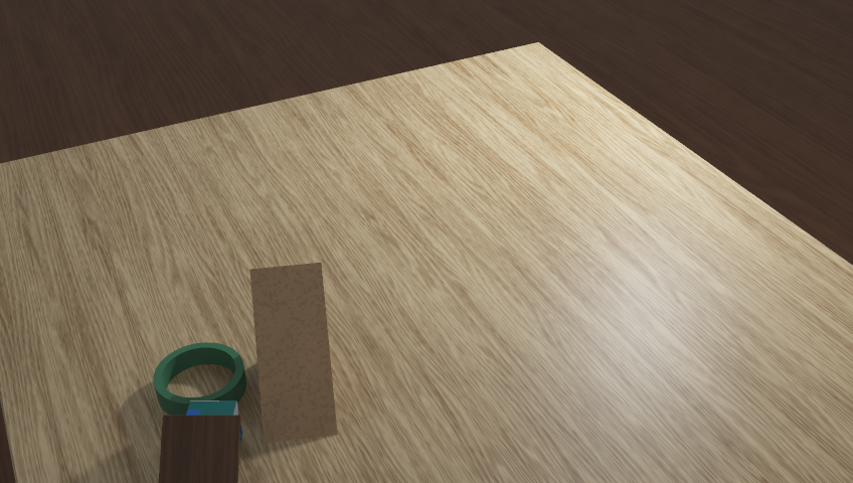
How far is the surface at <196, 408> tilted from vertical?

90°

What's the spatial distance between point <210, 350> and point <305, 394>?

5 inches

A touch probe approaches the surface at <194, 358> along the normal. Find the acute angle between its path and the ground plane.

0°

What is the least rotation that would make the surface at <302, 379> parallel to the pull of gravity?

46°

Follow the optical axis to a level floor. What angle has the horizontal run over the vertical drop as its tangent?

55°

